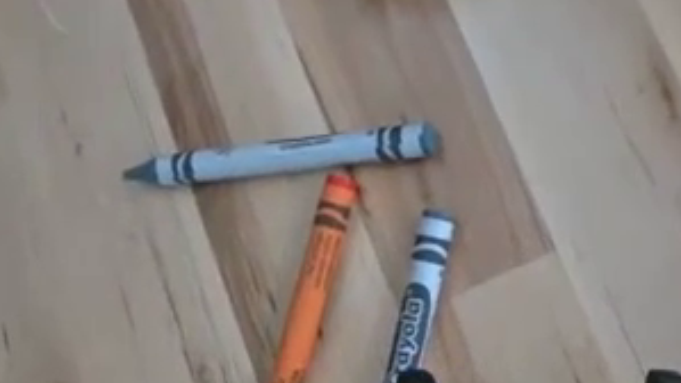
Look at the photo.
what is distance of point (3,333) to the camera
Its depth is about 24.1 cm.
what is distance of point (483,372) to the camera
Its depth is about 17.8 cm.
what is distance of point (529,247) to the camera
Its depth is about 17.9 cm.
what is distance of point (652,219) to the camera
Its depth is about 16.8 cm.
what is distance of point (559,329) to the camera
Its depth is about 17.2 cm.
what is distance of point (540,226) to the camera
Its depth is about 17.9 cm.
